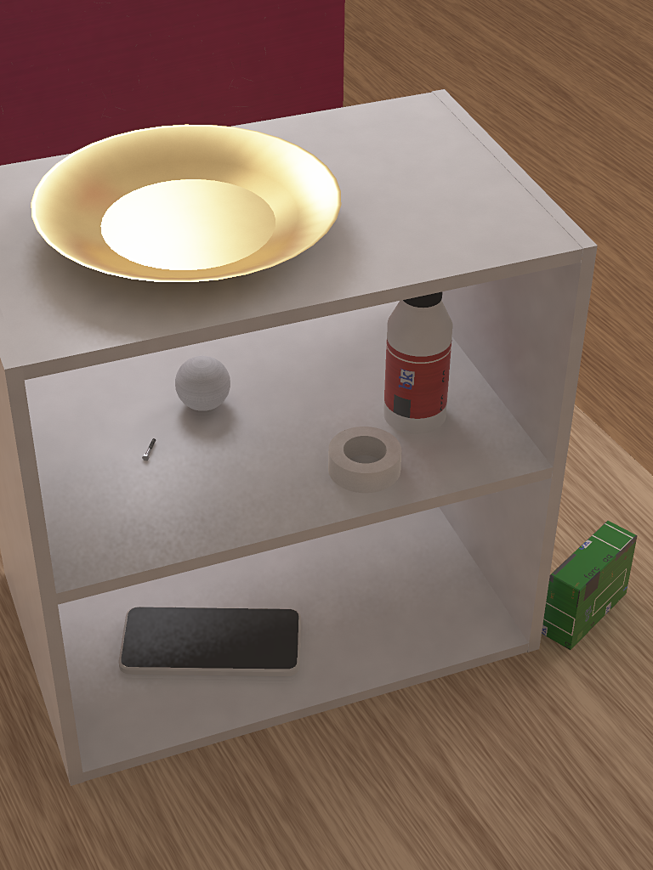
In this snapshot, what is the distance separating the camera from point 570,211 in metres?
3.059

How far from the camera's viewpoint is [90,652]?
1.224m

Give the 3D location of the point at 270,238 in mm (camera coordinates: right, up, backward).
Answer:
(-37, 131, -994)

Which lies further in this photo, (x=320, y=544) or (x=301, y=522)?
(x=320, y=544)

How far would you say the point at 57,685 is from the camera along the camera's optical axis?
3.485 ft

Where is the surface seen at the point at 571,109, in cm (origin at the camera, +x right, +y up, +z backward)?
(56.0, 74.4, -341.2)

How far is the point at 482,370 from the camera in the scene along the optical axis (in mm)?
1201

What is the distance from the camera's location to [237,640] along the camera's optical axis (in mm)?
1225

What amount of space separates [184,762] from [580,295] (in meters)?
0.467

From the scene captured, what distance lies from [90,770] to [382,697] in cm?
23.9

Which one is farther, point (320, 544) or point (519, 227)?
point (320, 544)

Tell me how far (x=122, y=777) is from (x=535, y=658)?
1.154 ft

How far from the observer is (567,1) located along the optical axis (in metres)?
3.883

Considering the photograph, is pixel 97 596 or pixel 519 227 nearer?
pixel 519 227

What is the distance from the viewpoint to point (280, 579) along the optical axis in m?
1.292

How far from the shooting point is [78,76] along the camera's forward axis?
62.70 inches

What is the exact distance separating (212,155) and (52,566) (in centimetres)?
31.0
